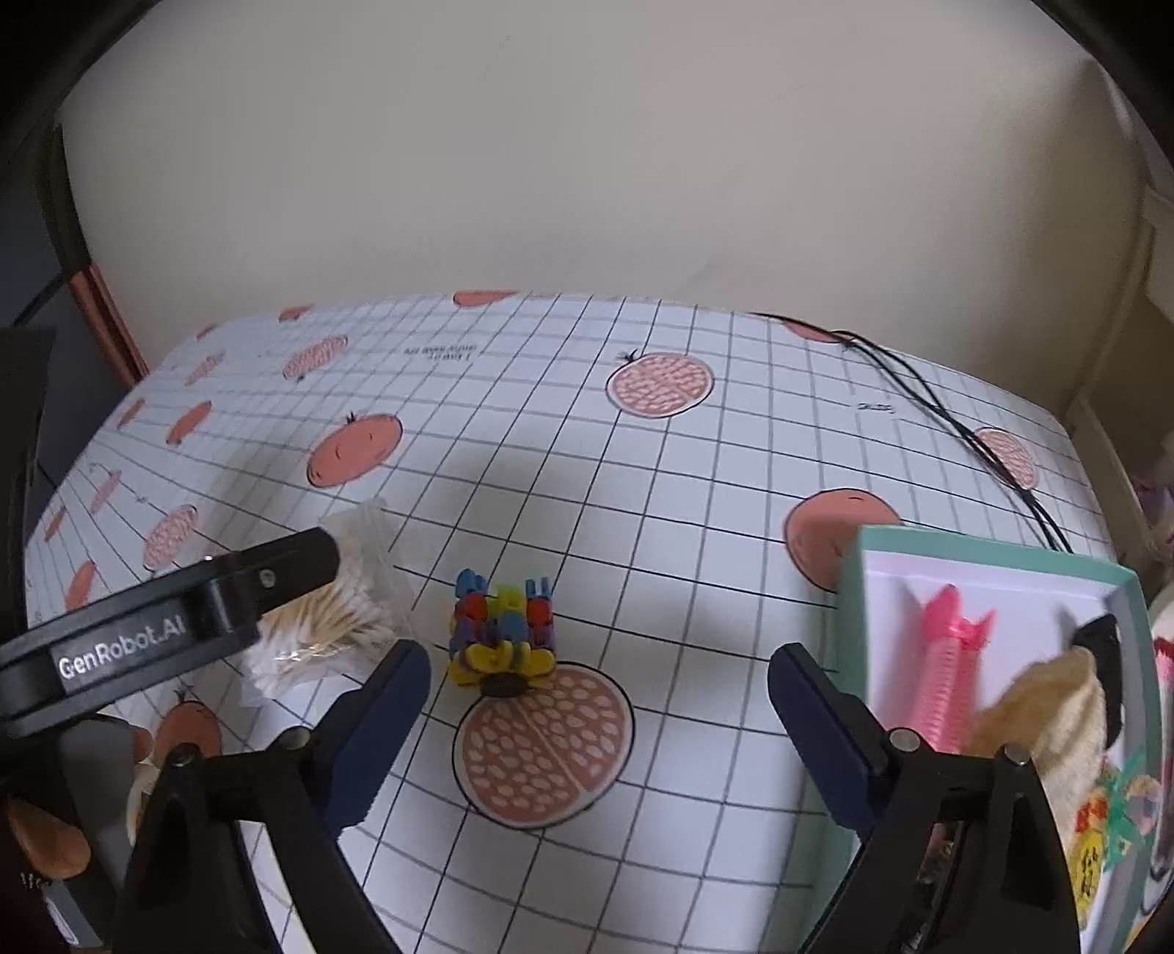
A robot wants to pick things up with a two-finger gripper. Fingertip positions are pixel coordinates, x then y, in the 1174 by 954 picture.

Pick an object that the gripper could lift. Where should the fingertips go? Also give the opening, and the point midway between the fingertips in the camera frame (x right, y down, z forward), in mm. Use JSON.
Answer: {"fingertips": [[440, 647], [586, 637]], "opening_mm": 59, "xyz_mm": [-33, 49, 168]}

